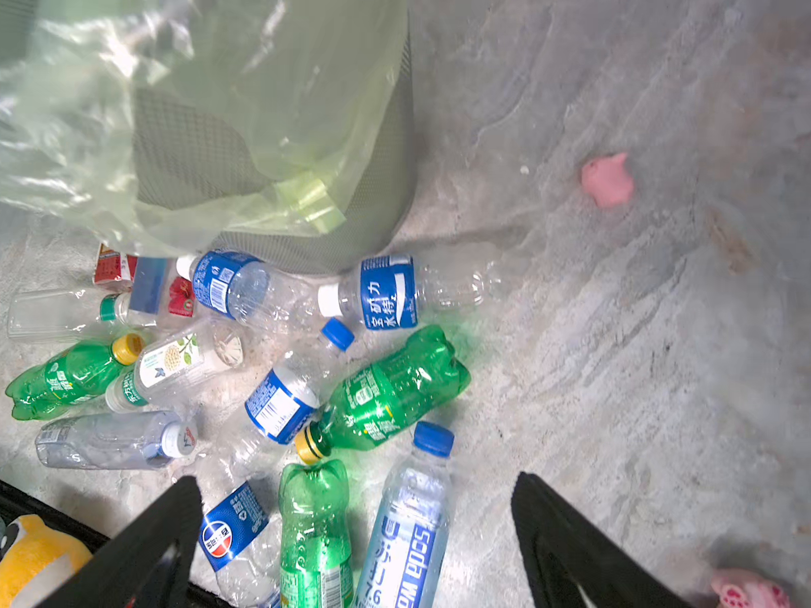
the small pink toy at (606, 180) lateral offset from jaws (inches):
9 to the right
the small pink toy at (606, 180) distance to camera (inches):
12
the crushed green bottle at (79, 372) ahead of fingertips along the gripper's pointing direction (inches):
9
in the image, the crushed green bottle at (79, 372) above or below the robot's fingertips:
above
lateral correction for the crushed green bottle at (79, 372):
left
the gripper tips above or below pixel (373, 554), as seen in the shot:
above
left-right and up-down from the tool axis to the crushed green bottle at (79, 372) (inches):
12 to the left and 6 down
